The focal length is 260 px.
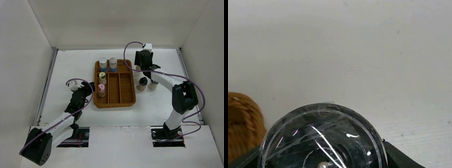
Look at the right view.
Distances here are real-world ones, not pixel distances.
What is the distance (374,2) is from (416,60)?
0.339ft

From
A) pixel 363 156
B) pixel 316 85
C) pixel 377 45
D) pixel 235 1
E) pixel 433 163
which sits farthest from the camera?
pixel 235 1

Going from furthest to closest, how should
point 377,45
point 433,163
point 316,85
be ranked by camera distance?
point 377,45, point 316,85, point 433,163

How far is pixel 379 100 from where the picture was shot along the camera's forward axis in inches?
12.77

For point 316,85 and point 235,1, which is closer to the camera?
point 316,85

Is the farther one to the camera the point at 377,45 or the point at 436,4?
the point at 436,4

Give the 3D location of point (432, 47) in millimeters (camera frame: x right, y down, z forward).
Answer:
(123, -47, 357)

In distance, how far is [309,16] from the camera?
1.217ft

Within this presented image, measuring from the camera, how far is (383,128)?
1.019ft

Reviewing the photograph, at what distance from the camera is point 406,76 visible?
339 millimetres

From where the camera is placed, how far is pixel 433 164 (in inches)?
11.64

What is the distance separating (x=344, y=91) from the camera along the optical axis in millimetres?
328

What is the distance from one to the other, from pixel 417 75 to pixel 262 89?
0.20 m

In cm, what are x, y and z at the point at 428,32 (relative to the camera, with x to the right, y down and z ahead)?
(12.0, -6.9, 36.6)

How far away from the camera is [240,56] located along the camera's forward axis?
344mm

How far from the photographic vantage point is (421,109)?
1.055ft

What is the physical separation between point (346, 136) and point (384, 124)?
193mm

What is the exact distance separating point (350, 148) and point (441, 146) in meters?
0.22

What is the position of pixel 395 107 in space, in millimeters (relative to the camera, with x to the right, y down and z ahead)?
(69, 29, 322)

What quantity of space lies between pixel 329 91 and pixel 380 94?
0.06m

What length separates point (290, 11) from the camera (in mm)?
373

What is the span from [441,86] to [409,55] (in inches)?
2.25

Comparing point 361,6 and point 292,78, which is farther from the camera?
point 361,6
